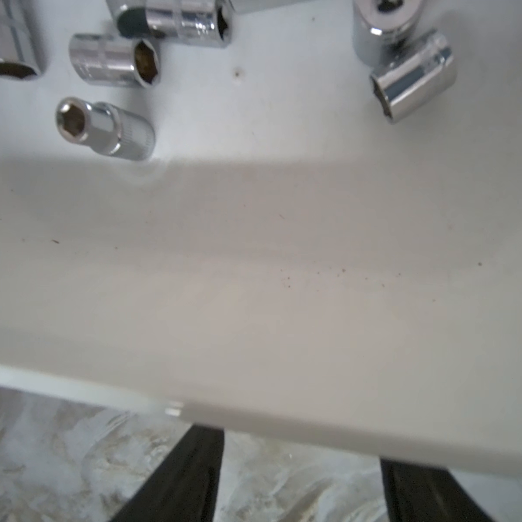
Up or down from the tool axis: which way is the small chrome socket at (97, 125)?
Up.
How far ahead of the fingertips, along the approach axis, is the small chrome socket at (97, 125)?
Approximately 40 millimeters.
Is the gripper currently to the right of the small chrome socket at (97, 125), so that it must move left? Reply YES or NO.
YES.
